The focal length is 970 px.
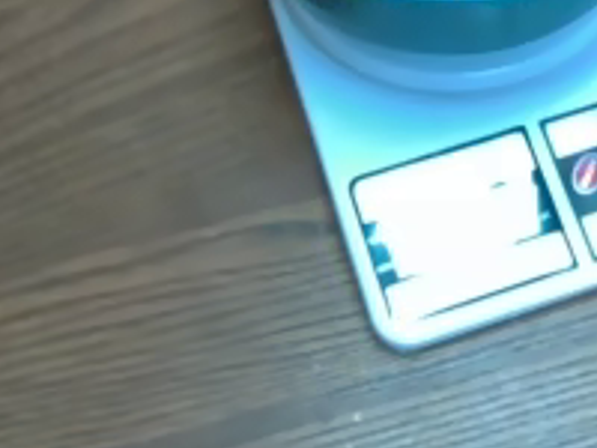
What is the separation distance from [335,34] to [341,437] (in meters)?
0.141

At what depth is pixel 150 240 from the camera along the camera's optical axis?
0.375 meters

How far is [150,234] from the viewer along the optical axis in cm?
37.6

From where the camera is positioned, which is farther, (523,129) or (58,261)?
(58,261)

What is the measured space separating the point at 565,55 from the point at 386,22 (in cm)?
8.0

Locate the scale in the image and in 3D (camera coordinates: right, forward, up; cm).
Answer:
[511,195], at (7.6, 34.0, 1.0)

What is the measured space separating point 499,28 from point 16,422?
0.696 feet

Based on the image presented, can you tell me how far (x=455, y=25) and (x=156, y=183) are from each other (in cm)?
14.1

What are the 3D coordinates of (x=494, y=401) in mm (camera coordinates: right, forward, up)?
(68, 333, -61)

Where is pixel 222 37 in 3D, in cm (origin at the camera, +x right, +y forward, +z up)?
(-3.0, 40.6, 7.7)

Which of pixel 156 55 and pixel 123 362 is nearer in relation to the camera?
pixel 123 362

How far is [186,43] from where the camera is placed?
0.407 m

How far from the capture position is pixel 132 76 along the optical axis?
1.327ft

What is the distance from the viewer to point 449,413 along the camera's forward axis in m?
0.334

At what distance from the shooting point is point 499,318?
13.05 inches

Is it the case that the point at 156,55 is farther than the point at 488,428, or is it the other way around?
the point at 156,55

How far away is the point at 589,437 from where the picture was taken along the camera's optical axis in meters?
0.324

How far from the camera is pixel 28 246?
0.382m
